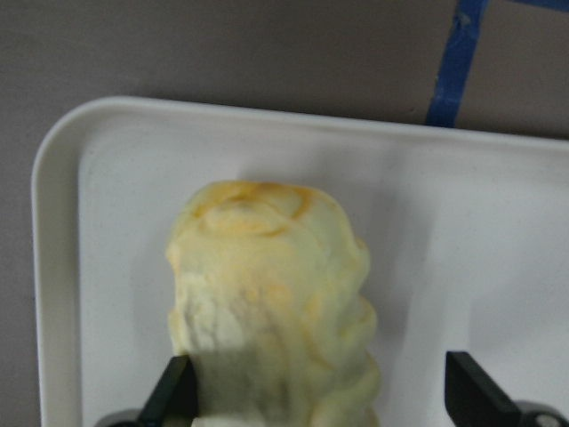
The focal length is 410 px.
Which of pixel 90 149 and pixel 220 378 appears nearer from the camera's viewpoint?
pixel 220 378

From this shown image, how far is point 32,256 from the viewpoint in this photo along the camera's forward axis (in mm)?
165

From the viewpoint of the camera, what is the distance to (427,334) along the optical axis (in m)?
0.161

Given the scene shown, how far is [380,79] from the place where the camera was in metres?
0.143

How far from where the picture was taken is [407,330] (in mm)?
161

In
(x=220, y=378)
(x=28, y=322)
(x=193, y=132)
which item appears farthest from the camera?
(x=28, y=322)

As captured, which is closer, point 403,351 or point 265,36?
point 265,36

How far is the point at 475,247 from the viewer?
152mm

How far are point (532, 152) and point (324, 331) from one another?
96mm

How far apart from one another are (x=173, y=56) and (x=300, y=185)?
6.4 centimetres

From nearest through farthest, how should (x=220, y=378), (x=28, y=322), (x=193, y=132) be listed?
(x=220, y=378)
(x=193, y=132)
(x=28, y=322)

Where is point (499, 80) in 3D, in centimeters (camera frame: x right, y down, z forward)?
(7.3, -4.6, 14.1)

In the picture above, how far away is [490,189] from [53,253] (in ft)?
0.533

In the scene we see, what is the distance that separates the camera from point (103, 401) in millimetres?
174

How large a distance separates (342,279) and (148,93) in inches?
3.72

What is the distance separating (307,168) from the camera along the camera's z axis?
14.9 centimetres

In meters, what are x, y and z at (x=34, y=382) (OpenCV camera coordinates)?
(-0.109, 0.073, 0.178)

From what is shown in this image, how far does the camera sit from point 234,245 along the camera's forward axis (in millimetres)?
119

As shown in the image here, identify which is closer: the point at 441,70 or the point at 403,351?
the point at 441,70

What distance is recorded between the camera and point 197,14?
0.142 meters

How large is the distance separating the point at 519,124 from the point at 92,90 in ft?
0.498

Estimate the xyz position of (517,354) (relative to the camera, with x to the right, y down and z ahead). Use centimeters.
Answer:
(9.0, 5.5, 16.0)

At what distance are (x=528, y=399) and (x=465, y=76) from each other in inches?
5.04
